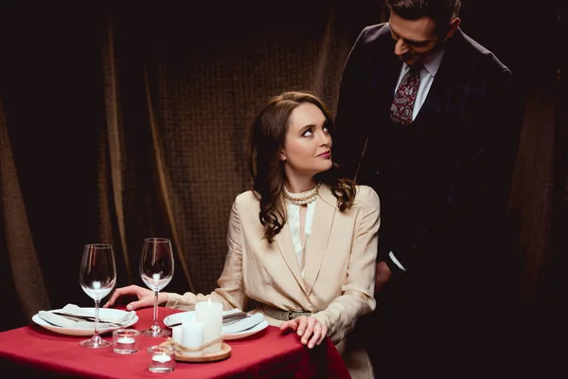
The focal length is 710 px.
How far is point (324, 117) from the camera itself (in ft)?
8.61

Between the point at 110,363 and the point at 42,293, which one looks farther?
the point at 42,293

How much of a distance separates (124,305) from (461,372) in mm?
1591

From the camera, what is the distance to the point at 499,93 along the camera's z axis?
8.68 ft

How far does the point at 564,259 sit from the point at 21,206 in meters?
2.48

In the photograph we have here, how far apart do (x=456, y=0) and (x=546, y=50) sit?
2.28ft

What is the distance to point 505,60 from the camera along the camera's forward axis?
10.0 ft

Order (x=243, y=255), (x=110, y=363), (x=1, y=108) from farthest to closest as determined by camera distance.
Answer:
(x=1, y=108), (x=243, y=255), (x=110, y=363)

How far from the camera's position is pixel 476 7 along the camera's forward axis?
122 inches

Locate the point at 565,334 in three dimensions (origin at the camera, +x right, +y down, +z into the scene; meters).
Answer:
(1.21, 0.63, 3.05)

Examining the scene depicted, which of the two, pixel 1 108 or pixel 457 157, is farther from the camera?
pixel 1 108

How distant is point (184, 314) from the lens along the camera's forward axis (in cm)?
203

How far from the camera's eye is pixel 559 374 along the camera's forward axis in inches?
121

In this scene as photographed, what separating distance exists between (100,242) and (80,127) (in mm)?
589

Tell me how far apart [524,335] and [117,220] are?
2041 millimetres

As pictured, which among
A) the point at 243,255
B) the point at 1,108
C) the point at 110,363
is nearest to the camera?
the point at 110,363

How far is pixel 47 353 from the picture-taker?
5.52 feet

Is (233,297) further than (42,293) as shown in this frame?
No

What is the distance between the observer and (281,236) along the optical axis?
8.09 feet

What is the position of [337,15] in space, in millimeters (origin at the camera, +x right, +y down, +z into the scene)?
(267, -866, 3533)

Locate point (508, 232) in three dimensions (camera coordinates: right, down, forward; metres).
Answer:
(1.00, 0.19, 3.14)

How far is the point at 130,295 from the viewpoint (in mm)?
2236

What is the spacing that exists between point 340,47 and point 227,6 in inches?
24.4
